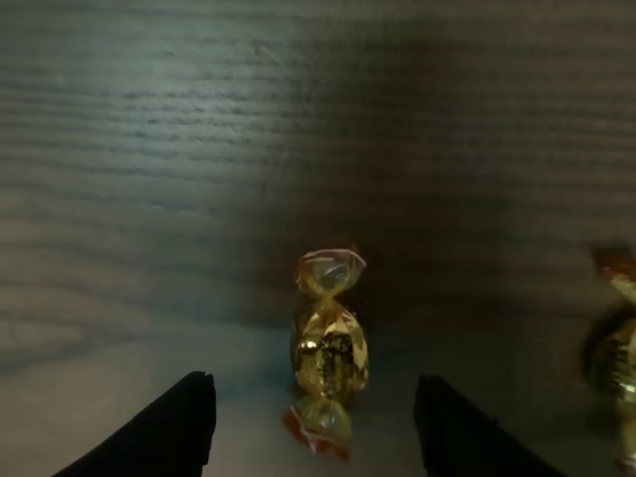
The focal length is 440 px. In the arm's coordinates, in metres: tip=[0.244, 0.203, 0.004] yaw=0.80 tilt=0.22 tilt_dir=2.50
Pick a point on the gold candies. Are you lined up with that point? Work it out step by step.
Gold candies: pixel (329, 351)
Where the gripper would land: (322, 375)
Error right in the image ≈ 0.002 m
Error up in the image ≈ 0.008 m
Image right, in the arm's axes = (cos(yaw), sin(yaw)) = (cos(0.80), sin(0.80)) = (0.697, 0.717)
Image up, in the arm's axes = (-sin(yaw), cos(yaw)) = (-0.717, 0.697)
Move = error right × image right + error up × image up = 0.002 × (0.697, 0.717) + 0.008 × (-0.717, 0.697) = (-0.004, 0.007) m
Target = tip + move = (0.244, 0.203) + (-0.004, 0.007) = (0.240, 0.210) m
Length of the move = √((-0.004)² + 0.007²) = 0.008 m
Lined up (within 0.02 m)? 0.008 < 0.02, so yes
